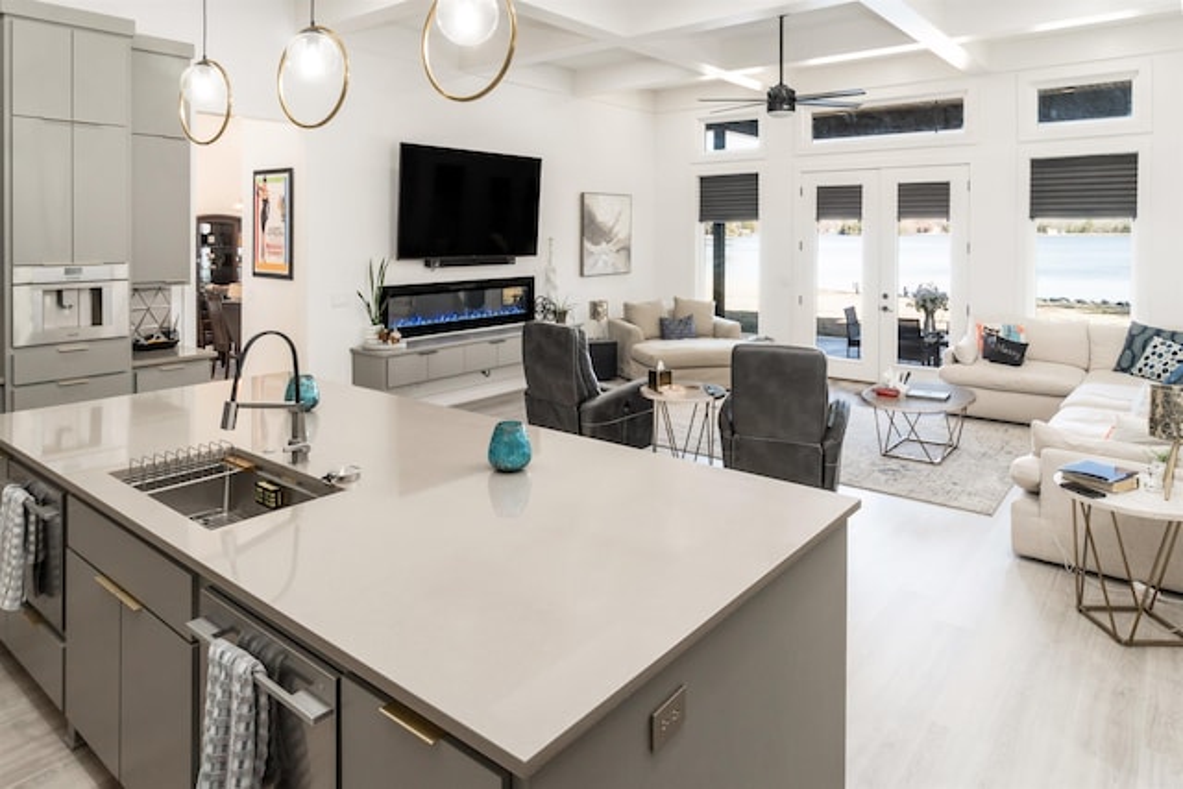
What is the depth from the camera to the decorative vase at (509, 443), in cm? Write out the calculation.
Opposite edges: (509, 419), (509, 473)
Real span parallel to the image plane: about 15.8 cm
Apparent span = 473 - 419 = 54 px
Focal length: about 820 px
Depth = focal length * real span / apparent span = 820 * 15.8 / 54 = 239.9 cm
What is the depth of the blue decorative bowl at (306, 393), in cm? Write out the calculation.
Opposite edges: (306, 374), (306, 411)
Real span parallel to the image plane: about 14.6 cm
Apparent span = 411 - 374 = 37 px
Depth = focal length * real span / apparent span = 820 * 14.6 / 37 = 323.6 cm
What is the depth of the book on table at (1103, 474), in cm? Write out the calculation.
Opposite edges: (1060, 468), (1138, 487)
Real span parallel to the image plane: about 31.9 cm
Apparent span = sqrt((1138 - 1060)^2 + (487 - 468)^2) = 80 px
Depth = focal length * real span / apparent span = 820 * 31.9 / 80 = 327.0 cm
